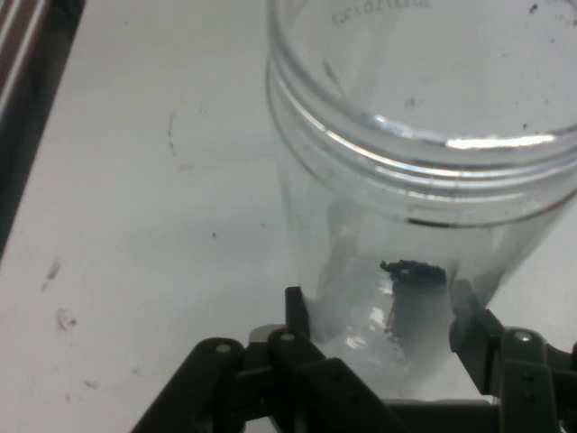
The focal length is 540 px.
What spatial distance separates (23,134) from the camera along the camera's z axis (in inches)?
25.19

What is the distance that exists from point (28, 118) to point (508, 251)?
58.1 cm

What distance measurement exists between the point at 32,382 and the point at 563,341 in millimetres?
274

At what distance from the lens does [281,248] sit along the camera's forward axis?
1.029 feet

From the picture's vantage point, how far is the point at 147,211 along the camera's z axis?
350 millimetres

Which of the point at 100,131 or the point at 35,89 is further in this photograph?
the point at 35,89

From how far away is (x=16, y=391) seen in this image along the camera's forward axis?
302mm

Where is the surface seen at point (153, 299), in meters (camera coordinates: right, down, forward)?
(-0.078, 0.048, 0.315)

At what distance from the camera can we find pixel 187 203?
0.35 metres

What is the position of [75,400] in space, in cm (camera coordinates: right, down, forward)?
(-11.3, 9.8, 29.2)

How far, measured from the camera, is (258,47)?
1.346 feet

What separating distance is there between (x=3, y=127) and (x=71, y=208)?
258 millimetres

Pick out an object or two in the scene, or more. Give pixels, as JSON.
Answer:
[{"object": "jar", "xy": [406, 162]}, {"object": "spoon", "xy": [411, 310]}]

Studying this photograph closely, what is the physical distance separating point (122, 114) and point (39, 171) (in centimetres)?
7.1

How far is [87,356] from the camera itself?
30.4 centimetres

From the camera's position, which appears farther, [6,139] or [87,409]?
[6,139]

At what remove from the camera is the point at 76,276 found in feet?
1.10

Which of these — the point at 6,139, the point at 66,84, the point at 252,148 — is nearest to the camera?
the point at 252,148
